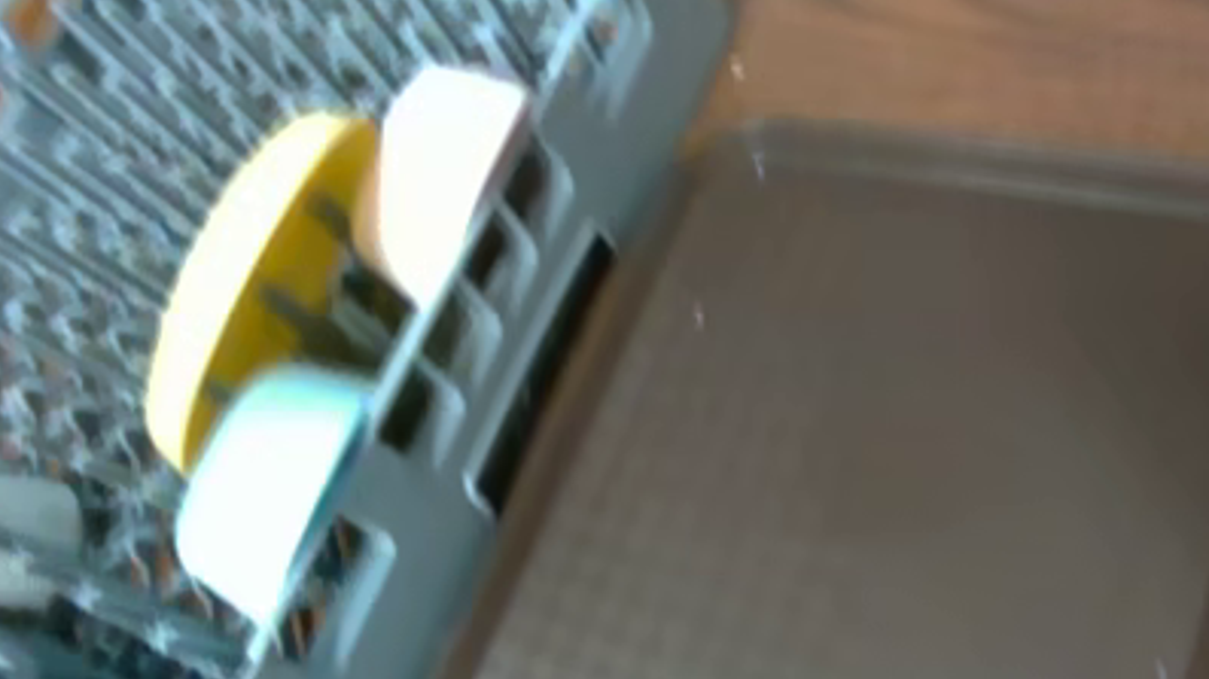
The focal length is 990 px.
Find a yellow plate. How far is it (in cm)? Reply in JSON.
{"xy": [263, 260], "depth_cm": 39.5}
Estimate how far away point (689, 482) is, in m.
0.448
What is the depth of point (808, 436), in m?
0.437
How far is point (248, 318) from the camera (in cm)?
39.6
